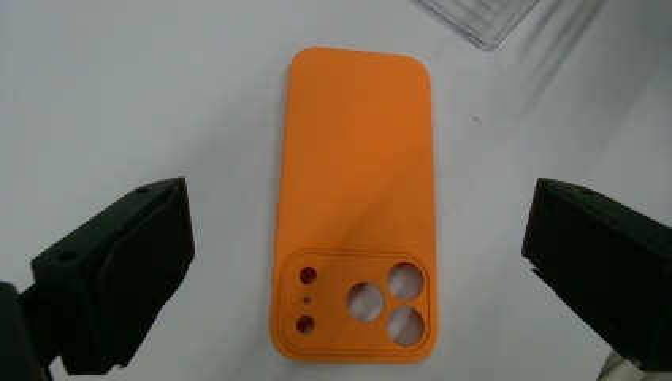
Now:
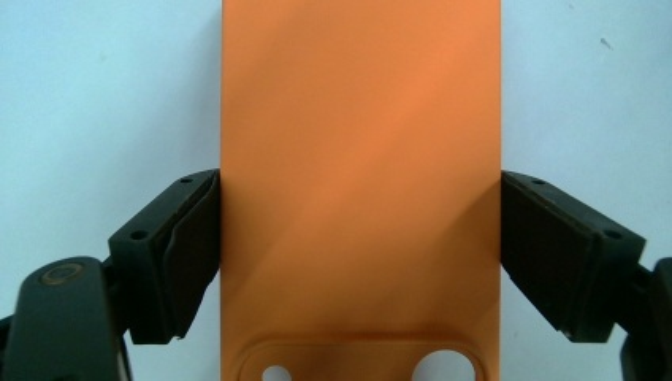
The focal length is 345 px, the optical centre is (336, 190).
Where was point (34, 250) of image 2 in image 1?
hidden
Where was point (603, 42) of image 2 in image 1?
[475, 118]
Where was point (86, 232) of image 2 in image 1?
hidden
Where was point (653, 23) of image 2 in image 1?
[505, 109]
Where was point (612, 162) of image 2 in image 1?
[490, 197]
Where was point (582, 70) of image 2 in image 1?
[464, 136]
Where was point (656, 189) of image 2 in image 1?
[522, 216]
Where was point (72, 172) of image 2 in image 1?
[95, 194]
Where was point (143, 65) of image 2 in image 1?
[160, 122]
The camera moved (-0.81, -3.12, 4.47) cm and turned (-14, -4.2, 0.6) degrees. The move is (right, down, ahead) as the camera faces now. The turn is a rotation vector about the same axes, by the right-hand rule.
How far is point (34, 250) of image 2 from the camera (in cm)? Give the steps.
Same point in image 1: hidden, so can't triangulate
Estimated depth: about 12.4 cm
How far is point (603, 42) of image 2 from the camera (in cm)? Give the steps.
Same point in image 1: (475, 118)
Lens distortion: small
With the camera's turn undone = (475, 118) rotated by (14, 4.2, -0.6) degrees = (518, 17)
Disparity in x = 518 - 603 = -85 px
Pixels from centre = 518 - 336 = 182 px
Depth = (focal length * move right - pixels from centre * move ahead) / disparity = (345 * (-0.81) - 182 * 4.47) / (-85) = (-279.45 - 813.54) / (-85) = -1092.99 / (-85) = 12.9 cm
